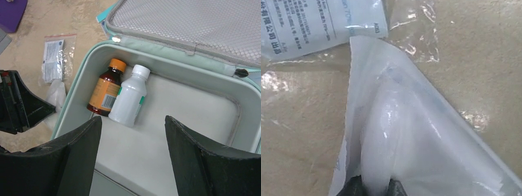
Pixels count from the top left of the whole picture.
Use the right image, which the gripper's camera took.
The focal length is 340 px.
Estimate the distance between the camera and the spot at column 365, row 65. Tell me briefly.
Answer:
Roughly 13.2 cm from the viewpoint.
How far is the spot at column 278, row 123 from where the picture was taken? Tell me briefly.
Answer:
About 14.3 cm from the camera.
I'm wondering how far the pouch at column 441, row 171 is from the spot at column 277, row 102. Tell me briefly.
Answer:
My estimate is 7.4 cm.
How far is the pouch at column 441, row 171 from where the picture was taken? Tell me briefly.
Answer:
I'd say 14.3 cm.
